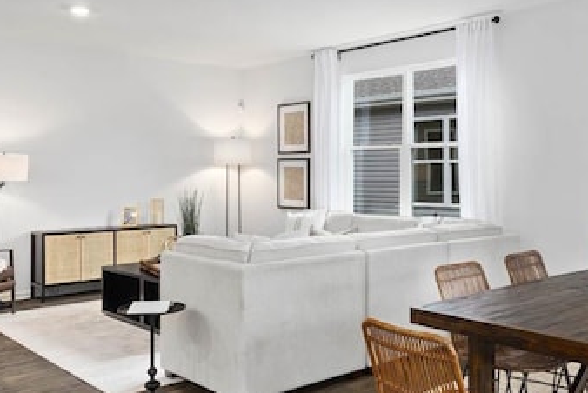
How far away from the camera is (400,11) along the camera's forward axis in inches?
221

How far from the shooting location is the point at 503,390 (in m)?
3.92

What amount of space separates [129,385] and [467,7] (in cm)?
397

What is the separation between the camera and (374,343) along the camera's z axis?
216cm

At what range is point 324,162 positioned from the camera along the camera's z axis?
738 cm

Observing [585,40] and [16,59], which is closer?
[585,40]

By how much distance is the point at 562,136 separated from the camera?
204 inches

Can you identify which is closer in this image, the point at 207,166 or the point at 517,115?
the point at 517,115

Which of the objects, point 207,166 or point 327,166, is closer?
point 327,166

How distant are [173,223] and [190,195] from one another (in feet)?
1.42

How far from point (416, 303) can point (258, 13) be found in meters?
2.92

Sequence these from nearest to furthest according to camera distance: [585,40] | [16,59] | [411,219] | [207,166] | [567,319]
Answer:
[567,319]
[585,40]
[411,219]
[16,59]
[207,166]

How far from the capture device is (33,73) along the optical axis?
24.1 feet

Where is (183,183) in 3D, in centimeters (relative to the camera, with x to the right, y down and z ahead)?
(-141, -18, 854)

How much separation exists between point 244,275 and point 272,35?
3.74 meters

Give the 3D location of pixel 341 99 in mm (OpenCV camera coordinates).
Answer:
(552, -1103, 7325)

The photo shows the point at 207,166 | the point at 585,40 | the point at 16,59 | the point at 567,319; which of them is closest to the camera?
the point at 567,319

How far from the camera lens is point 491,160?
5.65 m

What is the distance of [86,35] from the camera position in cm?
692

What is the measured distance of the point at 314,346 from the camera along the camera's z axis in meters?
4.01

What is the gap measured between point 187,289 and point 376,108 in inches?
146

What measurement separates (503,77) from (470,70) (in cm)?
32

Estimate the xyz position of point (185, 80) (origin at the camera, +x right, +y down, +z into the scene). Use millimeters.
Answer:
(-1385, -1499, 8459)
